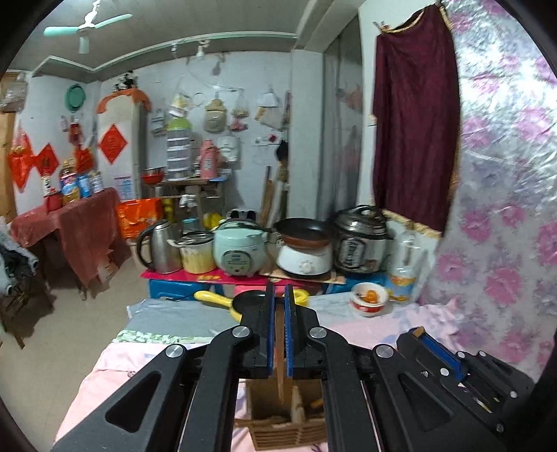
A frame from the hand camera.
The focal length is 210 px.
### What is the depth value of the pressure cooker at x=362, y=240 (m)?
It's roughly 0.800m from the lens.

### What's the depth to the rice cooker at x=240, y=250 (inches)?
Its depth is about 31.2in.

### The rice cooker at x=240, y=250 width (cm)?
I'd put it at 24.3cm.

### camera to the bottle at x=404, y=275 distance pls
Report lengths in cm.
It's 61.8cm away.

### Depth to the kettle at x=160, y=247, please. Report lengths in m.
0.816m, roughly.

